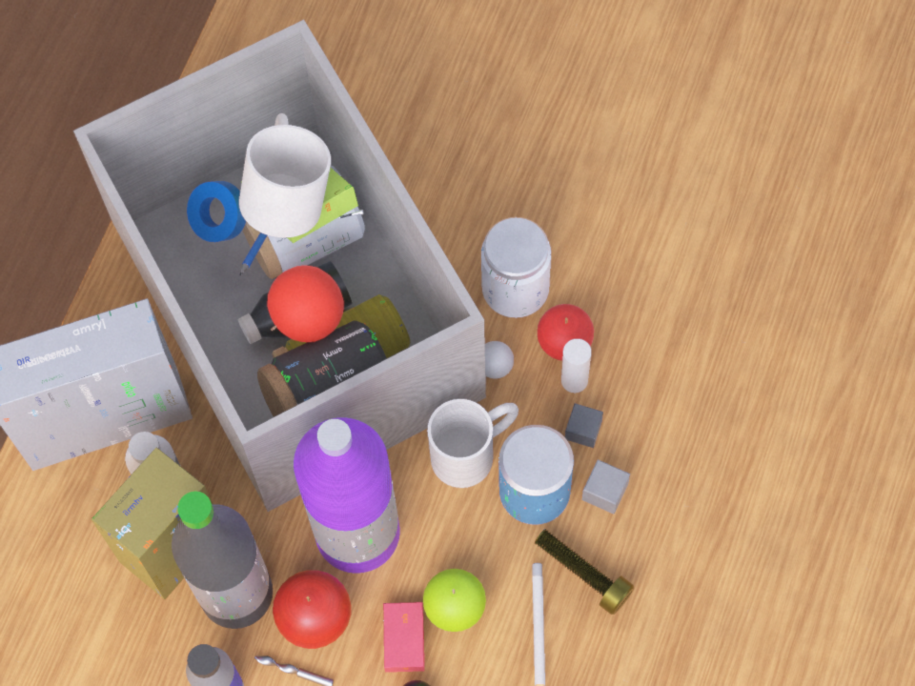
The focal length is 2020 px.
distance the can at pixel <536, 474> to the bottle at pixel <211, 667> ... 0.4 meters.
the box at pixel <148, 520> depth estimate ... 1.9 meters.
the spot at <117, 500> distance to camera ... 1.9 meters.
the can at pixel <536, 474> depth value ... 2.0 meters.
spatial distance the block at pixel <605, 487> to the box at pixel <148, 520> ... 0.5 meters.
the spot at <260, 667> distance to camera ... 2.0 meters.
